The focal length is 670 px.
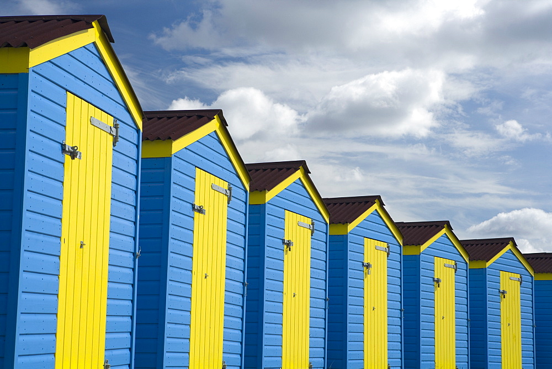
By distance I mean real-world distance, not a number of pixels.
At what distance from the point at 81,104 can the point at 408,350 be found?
12730 mm

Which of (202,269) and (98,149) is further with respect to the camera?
(202,269)

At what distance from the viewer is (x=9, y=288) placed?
621 centimetres

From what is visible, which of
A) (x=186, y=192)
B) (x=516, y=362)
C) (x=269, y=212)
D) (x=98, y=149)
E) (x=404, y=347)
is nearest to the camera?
(x=98, y=149)

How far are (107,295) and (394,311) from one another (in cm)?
1024

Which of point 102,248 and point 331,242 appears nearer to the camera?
point 102,248

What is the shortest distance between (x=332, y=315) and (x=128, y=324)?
24.4ft

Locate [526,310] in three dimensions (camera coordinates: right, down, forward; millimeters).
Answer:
(8468, 4248, 22641)

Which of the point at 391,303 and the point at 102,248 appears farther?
the point at 391,303

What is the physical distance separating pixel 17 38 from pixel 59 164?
1.32 metres

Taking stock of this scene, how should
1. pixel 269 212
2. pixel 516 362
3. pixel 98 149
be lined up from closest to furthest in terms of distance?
pixel 98 149, pixel 269 212, pixel 516 362

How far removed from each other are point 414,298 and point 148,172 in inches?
409

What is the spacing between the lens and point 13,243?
6.25 meters

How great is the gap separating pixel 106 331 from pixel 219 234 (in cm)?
305

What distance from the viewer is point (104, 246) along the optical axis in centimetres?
790

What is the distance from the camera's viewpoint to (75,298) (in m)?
7.26

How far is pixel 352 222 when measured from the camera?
1517 centimetres

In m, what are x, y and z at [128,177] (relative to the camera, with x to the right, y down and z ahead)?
(-1.89, -0.10, 8.61)

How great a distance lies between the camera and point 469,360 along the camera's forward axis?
19797mm

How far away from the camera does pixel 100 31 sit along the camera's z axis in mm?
8047

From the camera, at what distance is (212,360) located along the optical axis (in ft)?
33.8

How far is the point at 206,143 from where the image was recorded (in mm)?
10438

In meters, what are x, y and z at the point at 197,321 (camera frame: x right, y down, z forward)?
(-1.16, 2.02, 9.90)
